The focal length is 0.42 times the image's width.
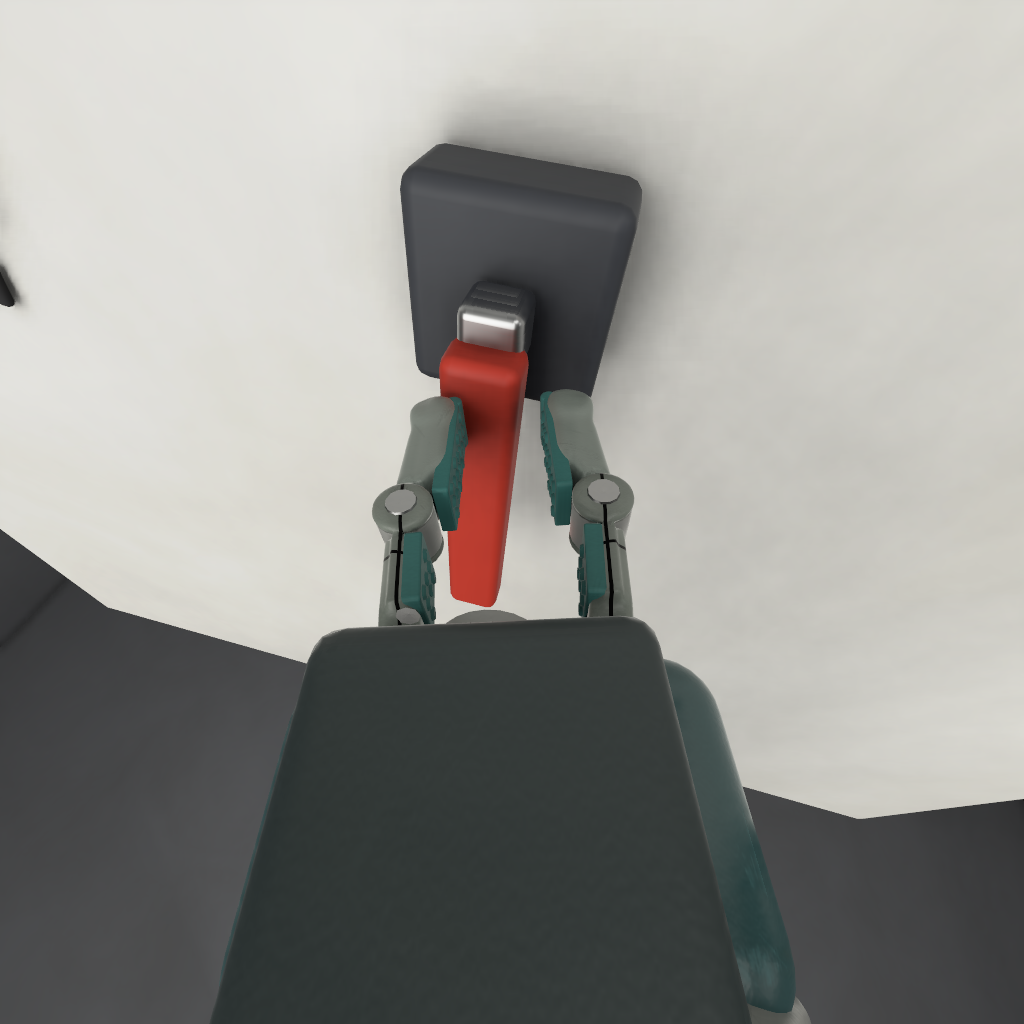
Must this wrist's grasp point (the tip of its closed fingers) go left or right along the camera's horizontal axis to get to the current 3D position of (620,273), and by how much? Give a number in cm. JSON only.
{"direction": "right", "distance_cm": 3.0}

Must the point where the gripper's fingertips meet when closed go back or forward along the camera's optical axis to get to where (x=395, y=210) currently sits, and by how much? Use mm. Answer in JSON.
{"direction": "forward", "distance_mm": 26}

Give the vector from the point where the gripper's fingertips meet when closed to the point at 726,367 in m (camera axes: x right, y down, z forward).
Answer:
(0.076, -0.032, 0.039)

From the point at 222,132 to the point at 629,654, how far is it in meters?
0.190

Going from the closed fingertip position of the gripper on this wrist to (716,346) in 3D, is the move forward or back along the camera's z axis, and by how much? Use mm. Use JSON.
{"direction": "forward", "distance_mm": 34}

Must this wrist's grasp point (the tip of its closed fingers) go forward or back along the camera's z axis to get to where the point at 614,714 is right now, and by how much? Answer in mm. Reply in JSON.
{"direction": "back", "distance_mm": 84}

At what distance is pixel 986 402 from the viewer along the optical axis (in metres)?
0.146

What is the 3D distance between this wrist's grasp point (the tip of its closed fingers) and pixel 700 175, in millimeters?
87

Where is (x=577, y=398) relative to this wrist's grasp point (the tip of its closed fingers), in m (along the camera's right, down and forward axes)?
(0.019, -0.011, -0.003)

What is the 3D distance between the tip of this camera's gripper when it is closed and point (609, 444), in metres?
0.090

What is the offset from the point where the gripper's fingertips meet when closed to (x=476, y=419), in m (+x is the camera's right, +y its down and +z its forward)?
(-0.007, -0.008, 0.007)

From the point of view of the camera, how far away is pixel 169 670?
1.836m

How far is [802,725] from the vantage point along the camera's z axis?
37.1 cm

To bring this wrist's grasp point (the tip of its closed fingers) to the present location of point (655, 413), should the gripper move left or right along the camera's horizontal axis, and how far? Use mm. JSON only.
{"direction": "right", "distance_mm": 58}

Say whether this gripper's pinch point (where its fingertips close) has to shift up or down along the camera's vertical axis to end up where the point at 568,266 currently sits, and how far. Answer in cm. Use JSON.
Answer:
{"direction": "up", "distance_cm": 4.5}

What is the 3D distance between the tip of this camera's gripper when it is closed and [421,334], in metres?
0.051

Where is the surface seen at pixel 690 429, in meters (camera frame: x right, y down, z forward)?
(0.070, -0.032, 0.181)

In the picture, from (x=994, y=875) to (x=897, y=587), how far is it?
8.057ft

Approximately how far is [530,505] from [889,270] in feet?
0.527

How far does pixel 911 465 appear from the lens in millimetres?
170
